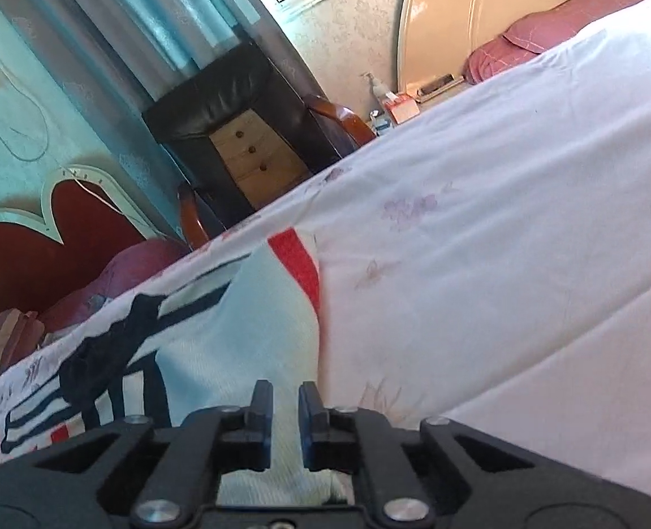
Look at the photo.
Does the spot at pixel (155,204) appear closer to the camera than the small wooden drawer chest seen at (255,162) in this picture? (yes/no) no
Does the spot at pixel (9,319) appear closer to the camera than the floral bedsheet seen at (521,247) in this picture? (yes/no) no
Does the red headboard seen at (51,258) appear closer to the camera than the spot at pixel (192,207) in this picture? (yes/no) no
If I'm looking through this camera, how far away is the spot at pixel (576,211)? Roughly 19.9 cm from the viewpoint.
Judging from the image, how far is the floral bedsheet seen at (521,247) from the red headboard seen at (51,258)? I get 192.9 cm.
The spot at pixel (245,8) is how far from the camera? Its depth is about 116.8 cm.
